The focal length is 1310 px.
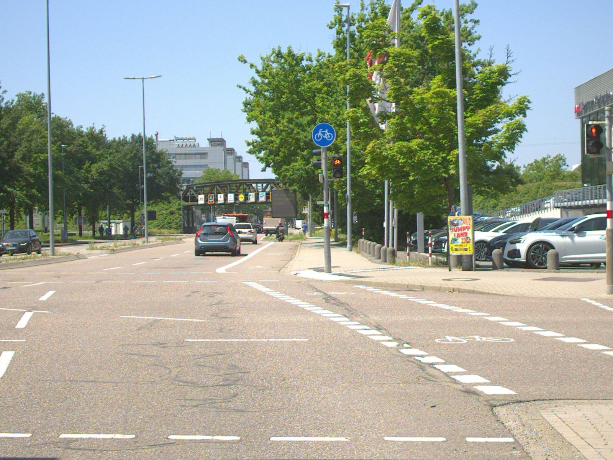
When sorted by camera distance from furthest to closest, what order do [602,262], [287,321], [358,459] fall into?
[602,262]
[287,321]
[358,459]

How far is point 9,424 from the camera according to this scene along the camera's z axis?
30.2 ft

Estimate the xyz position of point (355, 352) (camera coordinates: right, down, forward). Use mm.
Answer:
(516, 1276, 13745)

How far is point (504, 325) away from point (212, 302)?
662 cm

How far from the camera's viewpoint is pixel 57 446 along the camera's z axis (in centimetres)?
839

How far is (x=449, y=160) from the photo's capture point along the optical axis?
3232cm

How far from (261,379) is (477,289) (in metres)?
13.4

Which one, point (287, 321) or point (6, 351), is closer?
point (6, 351)

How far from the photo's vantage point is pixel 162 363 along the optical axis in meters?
12.8

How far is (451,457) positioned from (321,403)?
7.37 feet

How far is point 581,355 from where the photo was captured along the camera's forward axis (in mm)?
13303

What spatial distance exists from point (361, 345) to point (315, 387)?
334cm

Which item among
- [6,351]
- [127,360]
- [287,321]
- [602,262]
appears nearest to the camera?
[127,360]

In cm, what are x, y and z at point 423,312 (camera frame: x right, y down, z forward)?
(167, 117, 1873)

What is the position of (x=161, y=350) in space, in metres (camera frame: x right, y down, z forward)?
(-1.55, 1.28, 14.00)

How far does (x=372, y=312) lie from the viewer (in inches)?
742

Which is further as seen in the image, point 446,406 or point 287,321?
point 287,321

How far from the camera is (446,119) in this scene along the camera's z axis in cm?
3247

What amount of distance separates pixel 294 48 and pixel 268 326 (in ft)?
164

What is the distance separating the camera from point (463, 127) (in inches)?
1347

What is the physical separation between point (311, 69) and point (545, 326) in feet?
173

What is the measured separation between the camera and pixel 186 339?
50.4 feet

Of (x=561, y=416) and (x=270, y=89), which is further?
(x=270, y=89)
